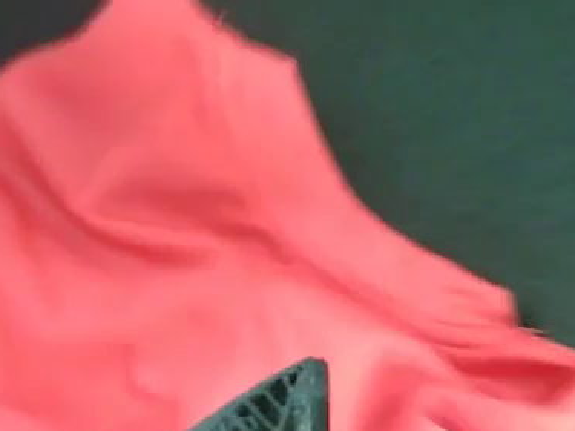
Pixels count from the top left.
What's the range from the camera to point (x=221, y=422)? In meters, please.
It's 0.111 m away.

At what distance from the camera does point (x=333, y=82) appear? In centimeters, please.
Estimated at 23.9 cm.

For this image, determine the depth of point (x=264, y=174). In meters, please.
Somewhere near 0.237 m.

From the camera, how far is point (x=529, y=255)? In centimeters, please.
Somewhere near 21.8 cm.

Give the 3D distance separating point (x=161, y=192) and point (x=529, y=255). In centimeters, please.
About 12.4 cm, straight-line.

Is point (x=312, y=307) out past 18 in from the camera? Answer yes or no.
no

